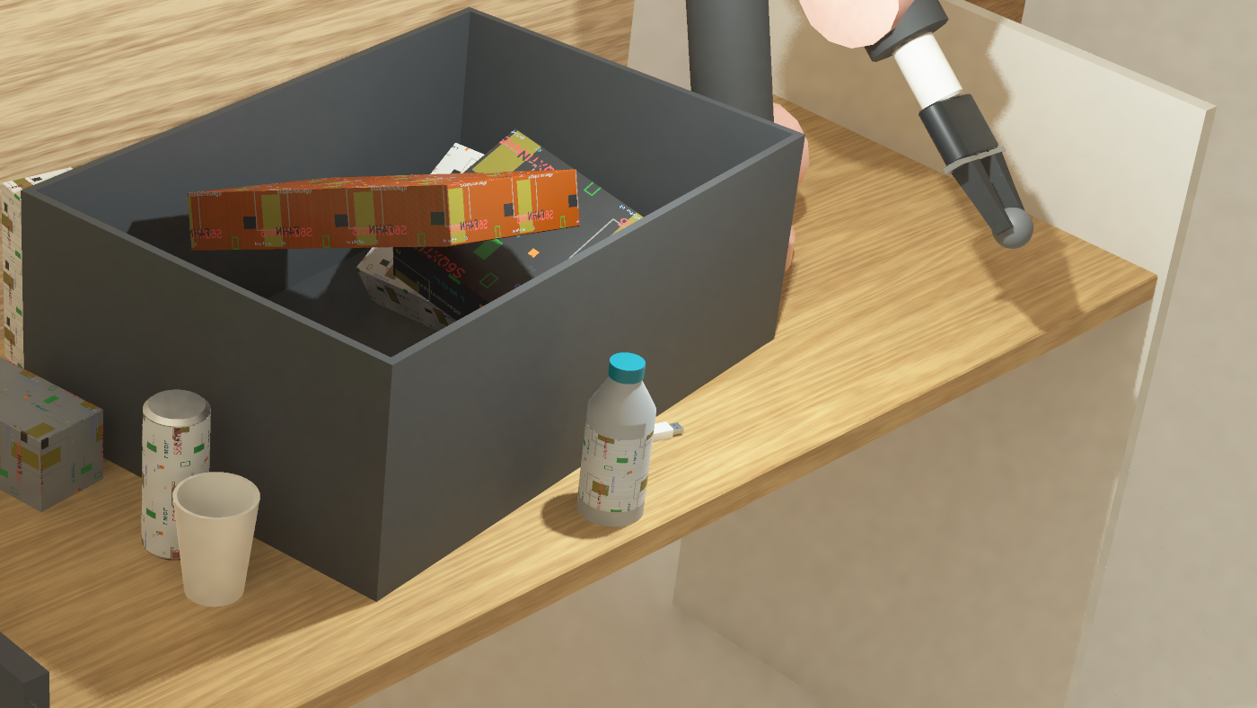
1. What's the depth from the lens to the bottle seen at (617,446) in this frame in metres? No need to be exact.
Depth: 2.1 metres.
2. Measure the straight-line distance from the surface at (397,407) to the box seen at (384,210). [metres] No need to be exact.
Around 0.2 metres.
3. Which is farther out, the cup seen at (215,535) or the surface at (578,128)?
I'd go with the surface at (578,128).
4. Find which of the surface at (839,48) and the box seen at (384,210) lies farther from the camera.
The surface at (839,48) is further away.
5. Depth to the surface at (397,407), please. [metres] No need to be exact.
Maybe 1.9 metres.
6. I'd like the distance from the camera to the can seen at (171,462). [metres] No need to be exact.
Depth: 2.0 metres.
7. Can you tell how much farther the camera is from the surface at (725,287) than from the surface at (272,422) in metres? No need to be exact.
It's 0.3 metres farther away.
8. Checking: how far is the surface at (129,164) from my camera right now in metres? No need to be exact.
Close to 2.2 metres.
